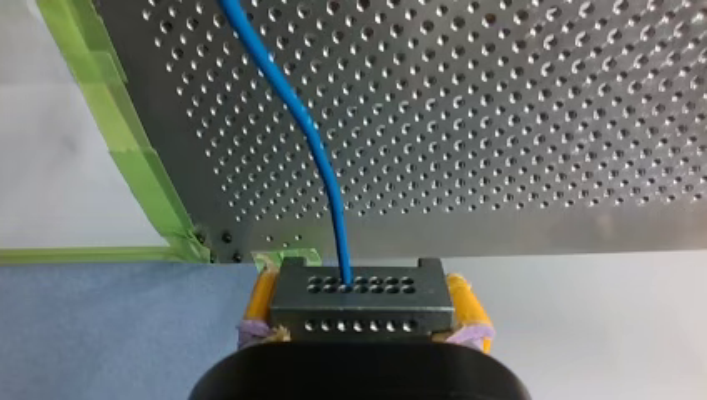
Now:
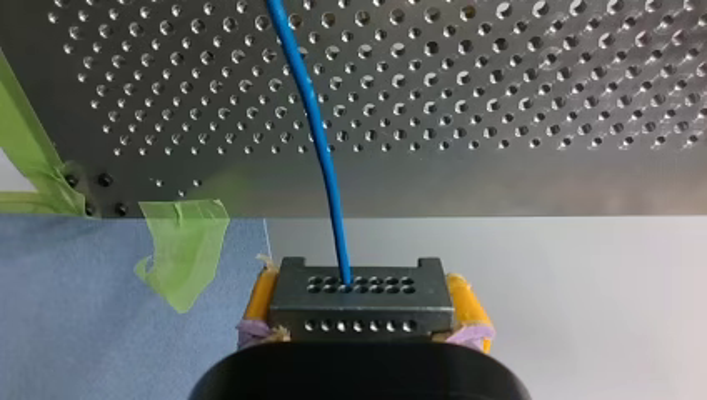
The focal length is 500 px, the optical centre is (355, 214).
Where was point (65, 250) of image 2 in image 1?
[181, 284]
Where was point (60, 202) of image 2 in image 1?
[189, 253]
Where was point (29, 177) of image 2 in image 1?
[164, 236]
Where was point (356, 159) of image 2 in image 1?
[424, 217]
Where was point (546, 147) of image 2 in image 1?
[578, 205]
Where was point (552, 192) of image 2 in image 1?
[585, 236]
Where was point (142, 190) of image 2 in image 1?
[255, 244]
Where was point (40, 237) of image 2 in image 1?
[162, 275]
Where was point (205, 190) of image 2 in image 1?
[304, 242]
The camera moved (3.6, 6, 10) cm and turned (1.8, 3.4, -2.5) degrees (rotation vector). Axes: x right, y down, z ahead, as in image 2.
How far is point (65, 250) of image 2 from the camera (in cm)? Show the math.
Same point in image 1: (181, 284)
Lens distortion: small
With the camera's turn undone = (181, 284) rotated by (-1.8, -3.4, 2.5) degrees = (143, 293)
Parallax in x = 143 - 65 = 78 px
Pixels from centre = 143 - 355 = -212 px
Depth = (focal length × move right - pixels from centre × move ahead) / parallax = (500 × 3.6 - (-212) × 10) / 78 = (1800 - (-2120)) / 78 = 3920 / 78 = 50.3 cm
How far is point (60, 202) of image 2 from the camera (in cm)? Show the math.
Same point in image 1: (189, 253)
Lens distortion: small
With the camera's turn undone = (189, 253) rotated by (-1.8, -3.4, 2.5) degrees = (153, 262)
Parallax in x = 153 - 60 = 93 px
Pixels from centre = 153 - 355 = -202 px
Depth = (focal length × move right - pixels from centre × move ahead) / parallax = (500 × 3.6 - (-202) × 10) / 93 = (1800 - (-2020)) / 93 = 3820 / 93 = 41.1 cm
